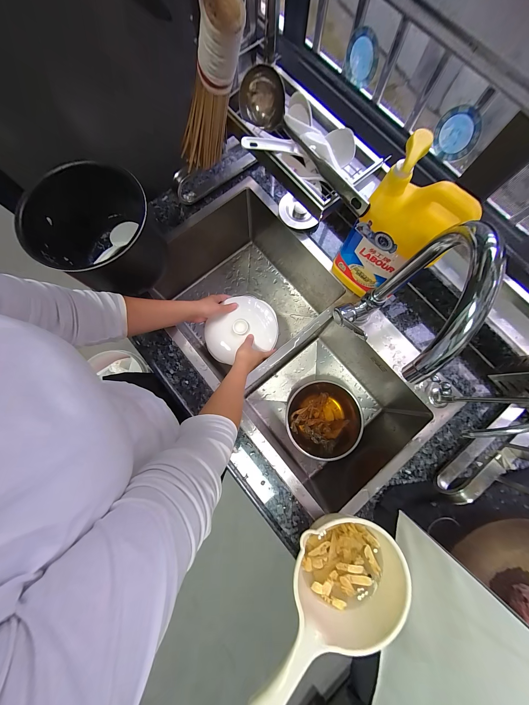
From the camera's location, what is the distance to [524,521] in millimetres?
418

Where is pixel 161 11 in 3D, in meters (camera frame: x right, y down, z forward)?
(-0.113, -0.374, 0.253)

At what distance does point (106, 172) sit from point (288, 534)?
0.773 m

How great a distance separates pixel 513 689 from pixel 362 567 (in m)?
0.189

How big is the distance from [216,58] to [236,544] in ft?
6.104

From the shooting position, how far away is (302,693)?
1023 millimetres

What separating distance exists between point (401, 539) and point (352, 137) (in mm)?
735

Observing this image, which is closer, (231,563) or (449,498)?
(449,498)

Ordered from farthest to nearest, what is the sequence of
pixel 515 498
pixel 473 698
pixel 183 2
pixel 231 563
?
pixel 231 563 > pixel 515 498 > pixel 183 2 > pixel 473 698

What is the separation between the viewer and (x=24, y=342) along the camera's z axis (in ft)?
0.596

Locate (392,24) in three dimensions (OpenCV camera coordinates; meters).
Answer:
(0.292, -0.747, 0.525)

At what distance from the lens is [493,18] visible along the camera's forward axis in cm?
38.3

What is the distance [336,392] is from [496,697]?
494mm

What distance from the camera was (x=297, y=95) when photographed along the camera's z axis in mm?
425

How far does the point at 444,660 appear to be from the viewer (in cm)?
34.7

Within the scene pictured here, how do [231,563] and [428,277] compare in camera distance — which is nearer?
[428,277]

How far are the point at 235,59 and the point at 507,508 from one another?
87.0 cm

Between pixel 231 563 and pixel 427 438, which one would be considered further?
pixel 231 563

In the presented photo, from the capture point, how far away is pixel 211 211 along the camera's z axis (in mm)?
595

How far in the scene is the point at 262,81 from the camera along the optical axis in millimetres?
400

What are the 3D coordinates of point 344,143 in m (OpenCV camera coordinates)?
(0.146, -0.382, 0.422)

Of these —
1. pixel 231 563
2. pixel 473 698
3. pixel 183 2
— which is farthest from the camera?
pixel 231 563

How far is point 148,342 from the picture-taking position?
514mm
